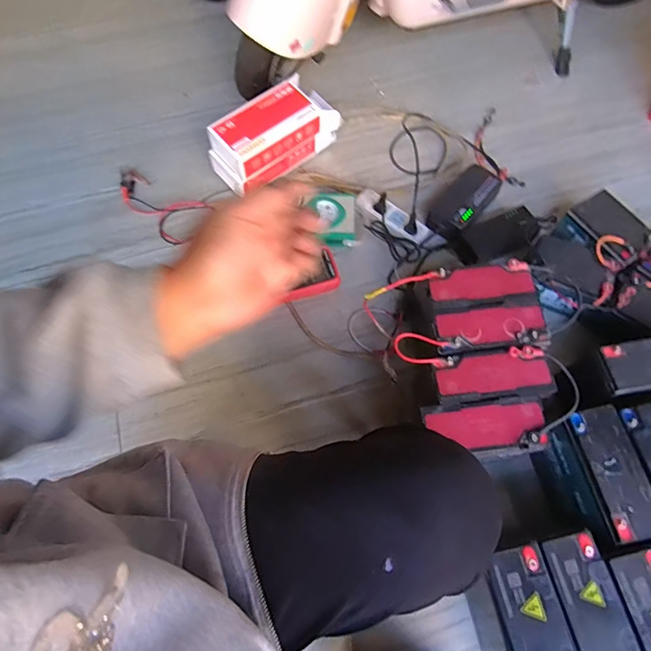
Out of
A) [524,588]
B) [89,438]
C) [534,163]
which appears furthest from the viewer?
[534,163]

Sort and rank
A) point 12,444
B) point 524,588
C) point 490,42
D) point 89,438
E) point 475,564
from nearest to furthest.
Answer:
point 12,444, point 475,564, point 524,588, point 89,438, point 490,42

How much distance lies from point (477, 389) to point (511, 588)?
0.26m

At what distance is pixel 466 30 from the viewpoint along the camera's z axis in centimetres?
117.2

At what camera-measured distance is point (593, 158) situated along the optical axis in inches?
41.69

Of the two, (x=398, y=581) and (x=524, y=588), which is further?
(x=524, y=588)

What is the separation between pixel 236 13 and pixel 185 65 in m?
0.36

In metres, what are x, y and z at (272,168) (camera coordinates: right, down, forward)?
(-0.115, -0.342, 0.975)

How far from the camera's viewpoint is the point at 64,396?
0.897 feet

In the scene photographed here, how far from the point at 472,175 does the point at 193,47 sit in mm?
801

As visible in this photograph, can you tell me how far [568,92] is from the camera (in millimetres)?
1160

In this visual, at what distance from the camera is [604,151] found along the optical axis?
1.07 m

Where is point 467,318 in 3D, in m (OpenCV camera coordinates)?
(0.225, -0.011, 0.712)

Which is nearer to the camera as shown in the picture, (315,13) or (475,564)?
(475,564)

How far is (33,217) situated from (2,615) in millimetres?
1052

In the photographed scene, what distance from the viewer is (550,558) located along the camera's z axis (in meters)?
0.58

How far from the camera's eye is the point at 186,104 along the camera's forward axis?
1.11m

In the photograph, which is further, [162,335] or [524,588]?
[524,588]

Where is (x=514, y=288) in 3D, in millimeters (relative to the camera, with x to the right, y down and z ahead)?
(310, -61, 737)

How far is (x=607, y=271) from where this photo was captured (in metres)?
0.83

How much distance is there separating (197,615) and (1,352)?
0.18 metres

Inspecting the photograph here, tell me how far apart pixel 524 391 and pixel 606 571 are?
0.24 m

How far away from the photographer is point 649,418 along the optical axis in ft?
2.13
